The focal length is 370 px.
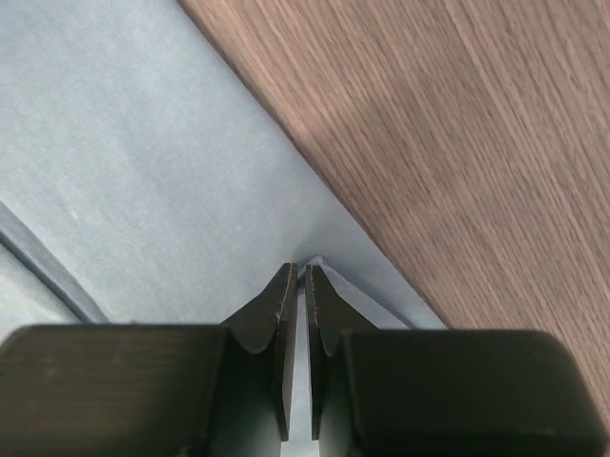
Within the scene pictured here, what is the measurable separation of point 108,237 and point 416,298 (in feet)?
0.45

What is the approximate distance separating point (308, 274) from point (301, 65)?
0.08m

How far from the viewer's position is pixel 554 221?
0.493ft

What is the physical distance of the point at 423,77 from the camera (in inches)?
5.37

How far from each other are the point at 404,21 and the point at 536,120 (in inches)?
2.43

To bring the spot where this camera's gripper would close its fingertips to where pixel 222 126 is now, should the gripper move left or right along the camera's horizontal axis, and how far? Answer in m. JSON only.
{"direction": "left", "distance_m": 0.029}

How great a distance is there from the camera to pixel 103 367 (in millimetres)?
33

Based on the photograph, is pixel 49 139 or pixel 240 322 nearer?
pixel 240 322

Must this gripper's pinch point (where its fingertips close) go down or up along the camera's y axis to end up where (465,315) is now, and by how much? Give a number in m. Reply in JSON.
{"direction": "down", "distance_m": 0.021}

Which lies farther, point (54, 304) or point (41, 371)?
point (54, 304)

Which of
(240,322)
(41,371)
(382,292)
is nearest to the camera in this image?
(41,371)

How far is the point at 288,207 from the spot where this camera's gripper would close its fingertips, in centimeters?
2.7

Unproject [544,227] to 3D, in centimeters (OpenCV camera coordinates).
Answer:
(9.7, 0.0, 15.1)

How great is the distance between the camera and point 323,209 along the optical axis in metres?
0.15

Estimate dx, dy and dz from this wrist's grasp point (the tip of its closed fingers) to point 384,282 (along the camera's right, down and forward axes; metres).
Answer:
(0.036, 0.005, 0.012)

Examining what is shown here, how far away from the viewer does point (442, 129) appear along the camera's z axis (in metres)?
0.14

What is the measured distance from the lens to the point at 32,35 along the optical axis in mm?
137

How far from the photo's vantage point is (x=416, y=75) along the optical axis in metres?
0.14

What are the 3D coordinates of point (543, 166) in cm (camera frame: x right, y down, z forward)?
(9.3, -2.4, 14.4)

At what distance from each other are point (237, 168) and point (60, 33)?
0.08 meters

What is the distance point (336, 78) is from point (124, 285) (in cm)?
12.6

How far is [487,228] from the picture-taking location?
15.2cm

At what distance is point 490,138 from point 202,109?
111 mm

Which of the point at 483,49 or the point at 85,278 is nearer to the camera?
the point at 483,49

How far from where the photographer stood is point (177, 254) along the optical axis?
161 millimetres

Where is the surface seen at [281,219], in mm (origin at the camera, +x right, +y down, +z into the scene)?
(-10, -4, 154)

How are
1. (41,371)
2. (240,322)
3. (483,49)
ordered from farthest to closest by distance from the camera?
1. (483,49)
2. (240,322)
3. (41,371)
